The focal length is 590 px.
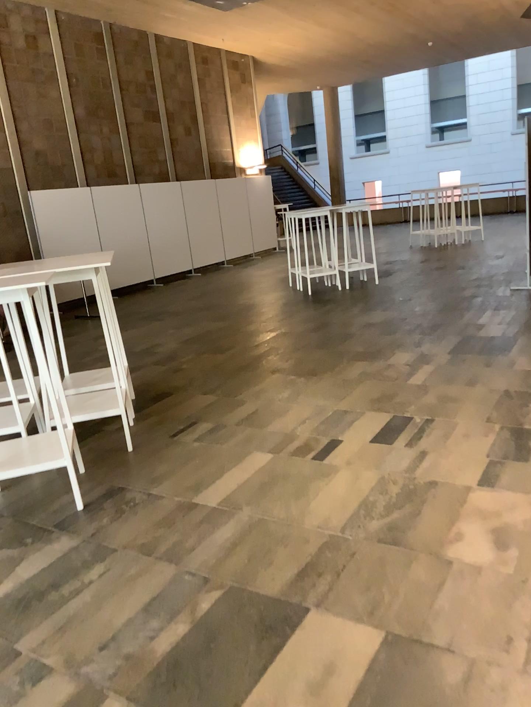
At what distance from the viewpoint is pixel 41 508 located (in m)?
3.05

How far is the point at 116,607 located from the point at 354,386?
2.55 meters

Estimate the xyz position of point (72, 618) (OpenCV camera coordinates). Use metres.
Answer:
(-0.72, 1.02, 2.19)

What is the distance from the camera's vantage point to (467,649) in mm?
1847

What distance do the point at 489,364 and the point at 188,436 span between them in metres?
2.31

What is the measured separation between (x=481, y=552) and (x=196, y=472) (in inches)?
62.0

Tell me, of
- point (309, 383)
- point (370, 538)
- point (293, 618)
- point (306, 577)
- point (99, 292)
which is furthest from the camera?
point (309, 383)

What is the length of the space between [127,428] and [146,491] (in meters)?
0.82

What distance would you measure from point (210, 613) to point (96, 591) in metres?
0.50

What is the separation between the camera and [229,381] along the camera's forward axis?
4777mm

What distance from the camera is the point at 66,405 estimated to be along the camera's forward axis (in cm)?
345

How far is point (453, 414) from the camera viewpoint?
3623 millimetres

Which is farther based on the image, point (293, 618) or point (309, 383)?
point (309, 383)

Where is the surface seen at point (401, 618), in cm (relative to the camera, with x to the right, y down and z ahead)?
(47, 93, 201)

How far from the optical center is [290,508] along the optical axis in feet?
9.13

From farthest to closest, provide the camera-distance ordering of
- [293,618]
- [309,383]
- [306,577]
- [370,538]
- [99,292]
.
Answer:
[309,383]
[99,292]
[370,538]
[306,577]
[293,618]

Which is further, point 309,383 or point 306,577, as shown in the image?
point 309,383

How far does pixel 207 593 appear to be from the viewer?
2.25 m

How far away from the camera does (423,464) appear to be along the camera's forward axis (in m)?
3.06

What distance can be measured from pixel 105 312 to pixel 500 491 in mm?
2485

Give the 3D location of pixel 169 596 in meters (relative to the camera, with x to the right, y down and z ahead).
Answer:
(-0.37, 0.96, 2.25)

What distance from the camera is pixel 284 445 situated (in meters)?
3.51
